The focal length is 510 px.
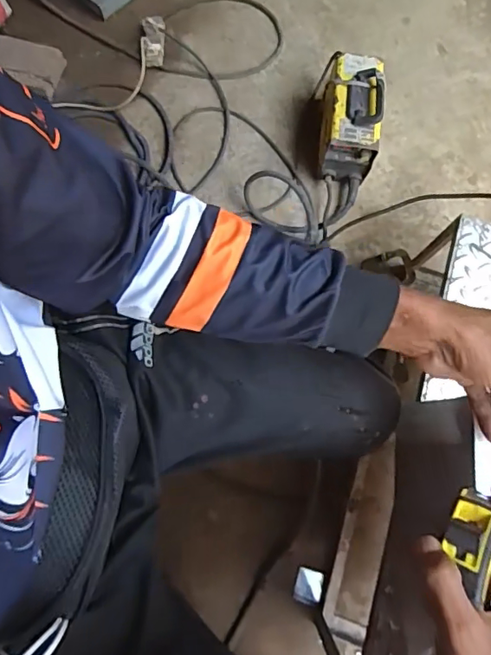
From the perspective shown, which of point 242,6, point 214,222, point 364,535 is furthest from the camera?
point 242,6

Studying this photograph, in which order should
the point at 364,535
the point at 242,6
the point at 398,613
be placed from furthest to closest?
the point at 242,6
the point at 364,535
the point at 398,613

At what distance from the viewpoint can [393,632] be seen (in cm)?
70.2

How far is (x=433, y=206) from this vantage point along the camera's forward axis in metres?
1.106

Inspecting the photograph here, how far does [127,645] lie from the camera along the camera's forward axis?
483 millimetres

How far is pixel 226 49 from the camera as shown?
1.131 meters

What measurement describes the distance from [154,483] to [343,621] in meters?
0.608

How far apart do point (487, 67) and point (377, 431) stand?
1055 millimetres

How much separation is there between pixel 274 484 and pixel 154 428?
0.524m

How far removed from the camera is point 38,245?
0.297 m

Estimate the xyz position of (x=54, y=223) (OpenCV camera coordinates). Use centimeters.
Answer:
(-10.7, -6.0, 28.9)

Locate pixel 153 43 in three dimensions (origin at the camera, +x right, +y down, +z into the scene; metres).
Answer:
(-0.214, -0.656, 1.095)

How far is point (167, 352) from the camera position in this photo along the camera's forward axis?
0.511m

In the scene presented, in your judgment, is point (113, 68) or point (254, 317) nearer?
point (254, 317)

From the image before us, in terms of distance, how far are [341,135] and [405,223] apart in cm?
27.0

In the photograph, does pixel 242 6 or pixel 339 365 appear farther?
pixel 242 6

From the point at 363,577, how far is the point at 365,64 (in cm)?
95.7

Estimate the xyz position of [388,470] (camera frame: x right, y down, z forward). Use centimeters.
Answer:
(26.9, 25.7, 101.1)

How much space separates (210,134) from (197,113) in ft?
0.198

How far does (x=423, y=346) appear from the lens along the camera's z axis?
0.415 meters

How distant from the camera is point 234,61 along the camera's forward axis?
113.5 cm

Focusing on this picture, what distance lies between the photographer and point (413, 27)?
115.0cm

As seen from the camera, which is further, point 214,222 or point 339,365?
point 339,365
